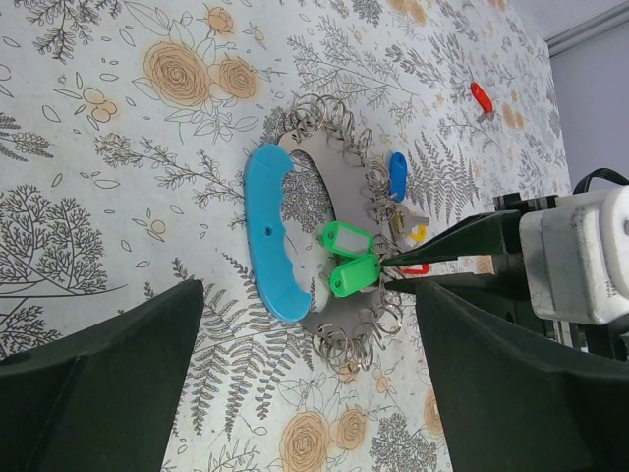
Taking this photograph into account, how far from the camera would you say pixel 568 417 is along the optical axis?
6.1 cm

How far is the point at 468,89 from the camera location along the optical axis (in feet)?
1.572

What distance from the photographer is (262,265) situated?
0.234 meters

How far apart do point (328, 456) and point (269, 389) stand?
0.066m

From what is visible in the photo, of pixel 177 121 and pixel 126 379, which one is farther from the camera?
pixel 177 121

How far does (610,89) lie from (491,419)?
883 millimetres

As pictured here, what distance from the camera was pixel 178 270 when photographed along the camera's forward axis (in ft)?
0.672

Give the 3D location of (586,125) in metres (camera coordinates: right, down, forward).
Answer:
(0.530, -0.227, 0.743)

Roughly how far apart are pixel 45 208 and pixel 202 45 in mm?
137

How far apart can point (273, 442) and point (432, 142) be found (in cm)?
32.1

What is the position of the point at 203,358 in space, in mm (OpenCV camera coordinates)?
(-61, 63, 206)

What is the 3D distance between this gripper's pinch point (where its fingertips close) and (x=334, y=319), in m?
0.128

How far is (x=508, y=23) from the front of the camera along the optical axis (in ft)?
2.049

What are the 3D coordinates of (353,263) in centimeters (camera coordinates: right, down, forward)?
(2.6, 1.6, 27.6)

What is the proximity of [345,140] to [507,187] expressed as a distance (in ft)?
1.007

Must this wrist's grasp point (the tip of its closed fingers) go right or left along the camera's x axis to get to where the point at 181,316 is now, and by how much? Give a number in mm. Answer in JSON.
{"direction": "left", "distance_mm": 42}

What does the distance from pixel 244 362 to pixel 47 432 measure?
16.1 centimetres

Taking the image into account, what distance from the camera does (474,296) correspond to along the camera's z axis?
0.742 ft

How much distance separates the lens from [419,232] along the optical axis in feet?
1.165

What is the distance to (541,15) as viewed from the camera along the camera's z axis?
71.6 centimetres

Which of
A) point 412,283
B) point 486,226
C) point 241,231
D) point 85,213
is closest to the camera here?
point 85,213

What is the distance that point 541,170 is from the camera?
1.994ft

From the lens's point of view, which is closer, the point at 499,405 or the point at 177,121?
the point at 499,405

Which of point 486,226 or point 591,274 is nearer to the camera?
point 591,274

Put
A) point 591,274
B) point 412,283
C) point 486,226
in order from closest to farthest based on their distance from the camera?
point 591,274 < point 486,226 < point 412,283

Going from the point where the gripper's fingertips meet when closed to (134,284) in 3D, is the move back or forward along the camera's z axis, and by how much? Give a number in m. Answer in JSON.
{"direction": "forward", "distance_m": 0.040}

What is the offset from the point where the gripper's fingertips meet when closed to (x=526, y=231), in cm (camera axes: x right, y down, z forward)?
(9.3, -2.3, 1.2)
